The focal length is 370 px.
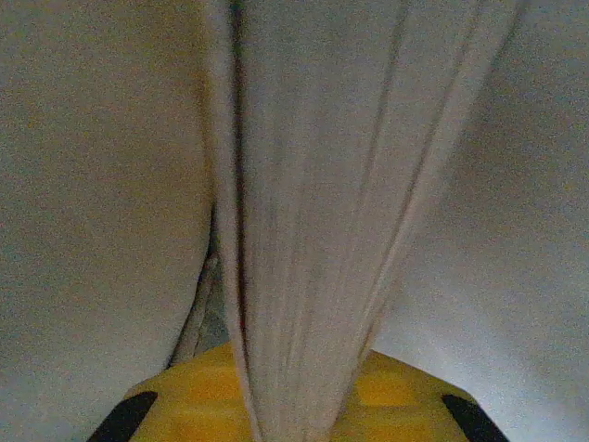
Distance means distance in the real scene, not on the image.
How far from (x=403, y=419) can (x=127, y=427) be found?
0.140 ft

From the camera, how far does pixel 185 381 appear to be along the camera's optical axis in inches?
2.65

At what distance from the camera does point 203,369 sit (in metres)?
0.071

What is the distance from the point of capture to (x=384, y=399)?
68mm

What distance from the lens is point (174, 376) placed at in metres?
0.068

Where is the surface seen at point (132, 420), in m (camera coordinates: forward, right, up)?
(0.056, -0.025, -0.031)

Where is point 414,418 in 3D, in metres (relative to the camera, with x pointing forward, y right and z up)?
(0.057, 0.019, -0.031)

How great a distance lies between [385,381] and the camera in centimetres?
6.9

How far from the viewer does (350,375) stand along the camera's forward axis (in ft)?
0.231

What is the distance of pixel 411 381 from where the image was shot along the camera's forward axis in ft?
0.222

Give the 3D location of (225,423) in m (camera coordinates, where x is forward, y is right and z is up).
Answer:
(0.059, -0.011, -0.033)

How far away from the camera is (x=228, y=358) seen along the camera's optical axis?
2.96 inches

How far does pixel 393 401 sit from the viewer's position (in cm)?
6.4
